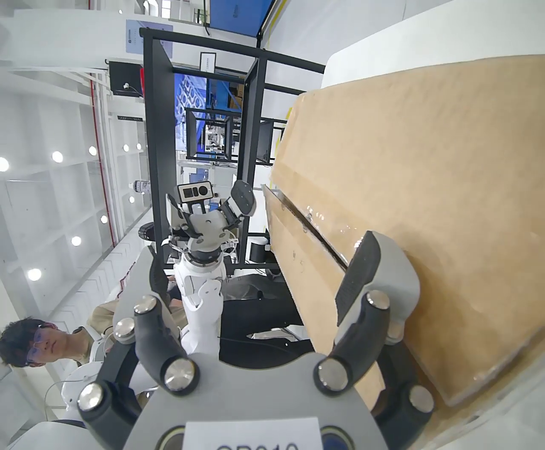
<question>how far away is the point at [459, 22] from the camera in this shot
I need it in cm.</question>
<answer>20.6 centimetres</answer>
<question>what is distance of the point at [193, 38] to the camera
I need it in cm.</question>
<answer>51.7 centimetres</answer>
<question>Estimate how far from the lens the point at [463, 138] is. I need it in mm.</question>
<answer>76 millimetres</answer>
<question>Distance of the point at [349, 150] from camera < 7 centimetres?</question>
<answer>no</answer>
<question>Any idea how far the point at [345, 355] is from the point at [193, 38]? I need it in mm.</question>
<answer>742 millimetres</answer>
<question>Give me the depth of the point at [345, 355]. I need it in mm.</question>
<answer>60 millimetres</answer>
